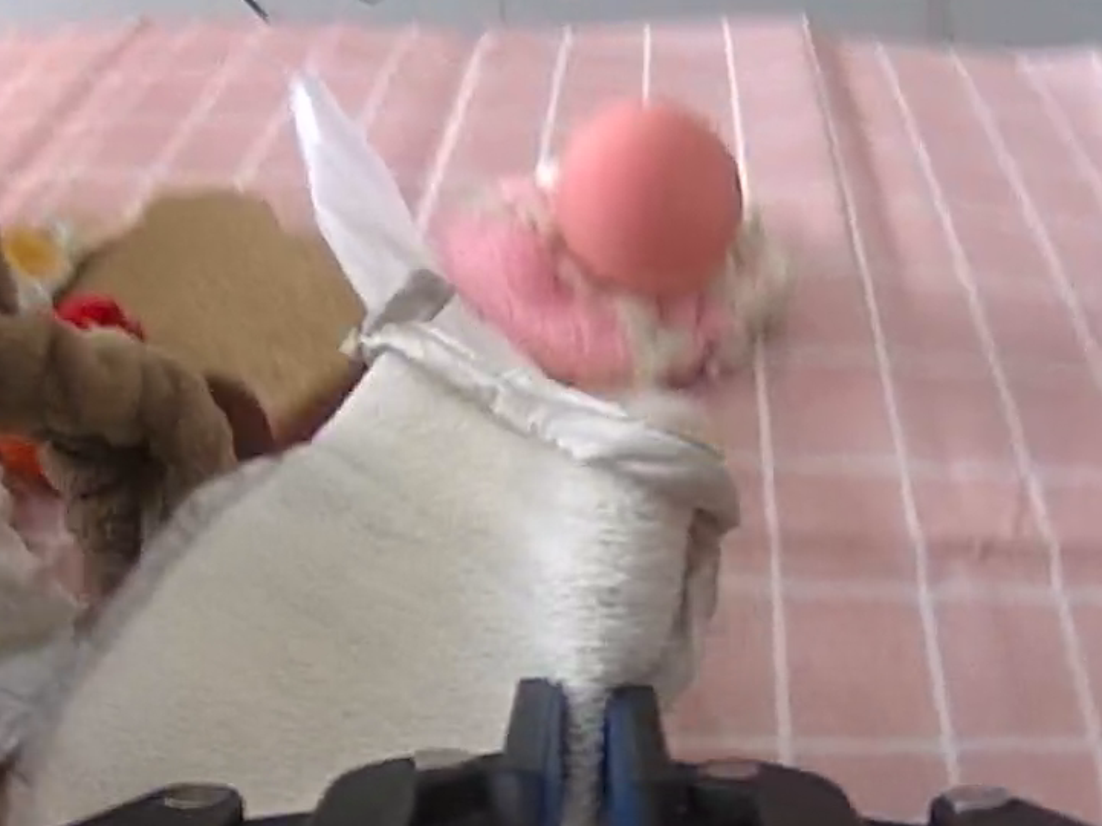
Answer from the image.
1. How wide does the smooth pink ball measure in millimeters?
54
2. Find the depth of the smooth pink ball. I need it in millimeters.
297
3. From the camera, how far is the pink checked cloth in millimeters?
337
